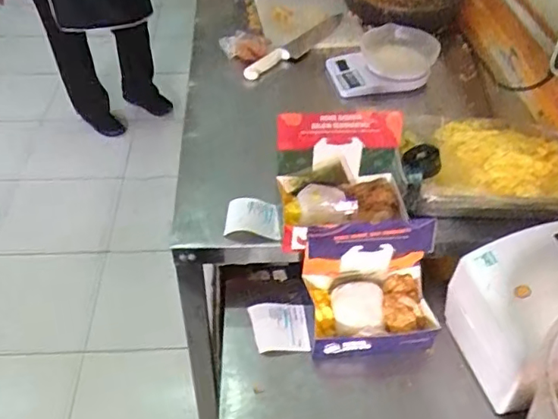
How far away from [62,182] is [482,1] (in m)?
1.63

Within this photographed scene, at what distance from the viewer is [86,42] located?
2.20 metres

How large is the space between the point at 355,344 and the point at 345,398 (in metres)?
0.07

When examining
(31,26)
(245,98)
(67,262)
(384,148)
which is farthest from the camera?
(31,26)

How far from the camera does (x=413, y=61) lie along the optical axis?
1.10 meters

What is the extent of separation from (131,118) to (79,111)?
0.22 metres

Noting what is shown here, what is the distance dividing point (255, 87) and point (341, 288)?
494mm

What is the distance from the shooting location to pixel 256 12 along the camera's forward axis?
4.338ft

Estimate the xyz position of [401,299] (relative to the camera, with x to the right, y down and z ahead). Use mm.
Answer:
(175, 128, 802)

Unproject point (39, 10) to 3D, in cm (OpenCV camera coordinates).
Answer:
(-91.2, -75.8, 219.6)

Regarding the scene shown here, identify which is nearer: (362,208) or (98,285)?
(362,208)

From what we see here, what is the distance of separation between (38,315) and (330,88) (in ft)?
4.75

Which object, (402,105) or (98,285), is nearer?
(402,105)

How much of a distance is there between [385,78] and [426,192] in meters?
0.36

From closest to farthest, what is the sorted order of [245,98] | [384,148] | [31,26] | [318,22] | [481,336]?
1. [481,336]
2. [384,148]
3. [245,98]
4. [318,22]
5. [31,26]

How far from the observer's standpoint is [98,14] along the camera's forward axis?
197.5 centimetres

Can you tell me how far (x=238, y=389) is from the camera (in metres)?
0.75

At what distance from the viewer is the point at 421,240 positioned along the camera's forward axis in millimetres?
765

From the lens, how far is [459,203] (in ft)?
2.65

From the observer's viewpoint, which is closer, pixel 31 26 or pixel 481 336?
pixel 481 336

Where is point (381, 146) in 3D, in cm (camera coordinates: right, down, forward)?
(14.5, -8.8, 80.4)

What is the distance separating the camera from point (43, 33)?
2.29 m

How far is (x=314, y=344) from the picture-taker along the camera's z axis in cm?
78.6
